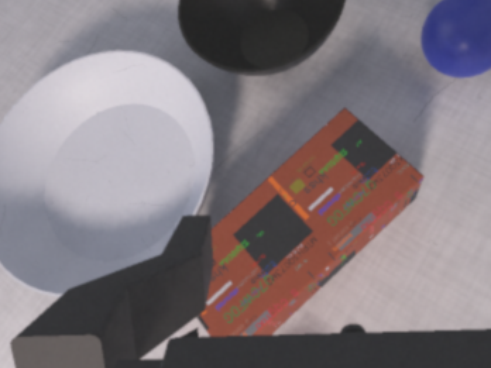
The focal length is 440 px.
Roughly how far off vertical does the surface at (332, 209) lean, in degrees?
90°
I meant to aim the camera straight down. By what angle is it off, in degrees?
22°
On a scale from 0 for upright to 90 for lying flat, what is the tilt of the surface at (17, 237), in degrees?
36°
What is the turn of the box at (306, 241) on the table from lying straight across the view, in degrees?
40°
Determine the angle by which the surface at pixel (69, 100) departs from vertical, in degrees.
40°
